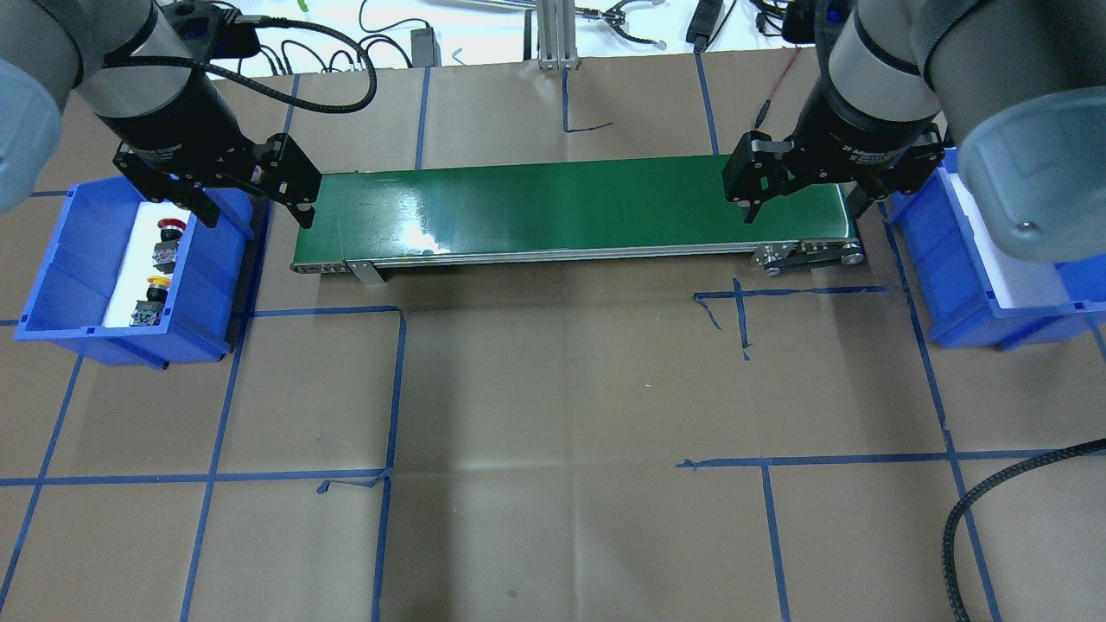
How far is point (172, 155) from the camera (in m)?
0.43
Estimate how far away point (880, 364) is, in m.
0.83
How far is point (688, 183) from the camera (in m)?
0.87
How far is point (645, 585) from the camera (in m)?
0.72
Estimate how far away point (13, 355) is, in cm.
90.1
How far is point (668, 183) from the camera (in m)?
0.88
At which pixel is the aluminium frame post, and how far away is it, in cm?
(556, 19), 97.4 cm
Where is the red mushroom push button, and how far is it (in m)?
(171, 230), 0.899 m
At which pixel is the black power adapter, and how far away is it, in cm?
(426, 53), 120.0 cm
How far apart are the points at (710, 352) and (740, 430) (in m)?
0.11
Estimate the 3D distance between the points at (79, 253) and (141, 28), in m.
0.63
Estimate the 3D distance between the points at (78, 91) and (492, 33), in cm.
96.9
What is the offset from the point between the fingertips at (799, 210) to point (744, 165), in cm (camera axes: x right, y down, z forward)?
-7.4, -2.1, -8.0
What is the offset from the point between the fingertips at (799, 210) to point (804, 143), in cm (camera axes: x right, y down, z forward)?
-4.2, -2.8, -11.2
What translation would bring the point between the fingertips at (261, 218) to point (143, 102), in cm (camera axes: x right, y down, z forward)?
0.9, -4.8, -17.6
